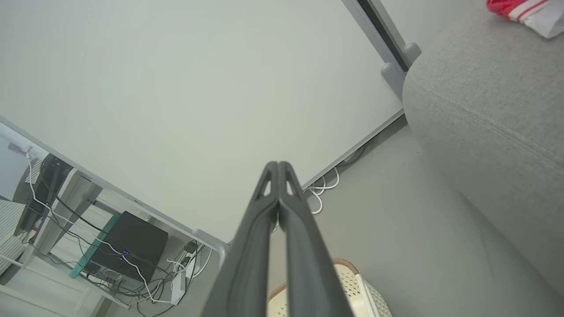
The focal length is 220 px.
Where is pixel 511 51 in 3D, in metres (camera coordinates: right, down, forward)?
(0.245, -0.112, 0.212)

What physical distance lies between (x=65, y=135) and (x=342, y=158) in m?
0.95

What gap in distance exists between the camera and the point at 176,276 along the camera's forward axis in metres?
1.34

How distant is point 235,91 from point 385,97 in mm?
471

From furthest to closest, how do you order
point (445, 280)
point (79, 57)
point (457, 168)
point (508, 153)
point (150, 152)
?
point (150, 152), point (79, 57), point (445, 280), point (457, 168), point (508, 153)

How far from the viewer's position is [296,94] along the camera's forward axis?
2.171 ft

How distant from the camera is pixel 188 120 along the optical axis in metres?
0.68

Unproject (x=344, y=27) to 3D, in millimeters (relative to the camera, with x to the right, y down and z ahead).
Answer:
(173, -349, 572)

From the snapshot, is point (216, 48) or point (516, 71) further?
point (216, 48)

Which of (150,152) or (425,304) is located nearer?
(425,304)

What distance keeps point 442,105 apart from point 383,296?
44.6cm

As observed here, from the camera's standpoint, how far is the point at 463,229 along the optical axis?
0.45 m

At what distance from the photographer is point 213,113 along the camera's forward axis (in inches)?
26.67

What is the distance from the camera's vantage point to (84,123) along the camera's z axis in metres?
0.67

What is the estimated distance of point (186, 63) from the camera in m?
0.60

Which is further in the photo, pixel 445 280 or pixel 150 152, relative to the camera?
pixel 150 152

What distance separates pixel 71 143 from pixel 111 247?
1165 mm

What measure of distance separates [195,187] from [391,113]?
0.75 meters

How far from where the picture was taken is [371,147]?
815 millimetres

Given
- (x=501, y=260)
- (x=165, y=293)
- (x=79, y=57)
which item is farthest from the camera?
(x=165, y=293)

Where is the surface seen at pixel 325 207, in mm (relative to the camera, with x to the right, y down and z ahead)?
(169, 187, 802)

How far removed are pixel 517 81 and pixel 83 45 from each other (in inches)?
34.41

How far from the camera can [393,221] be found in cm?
58.1
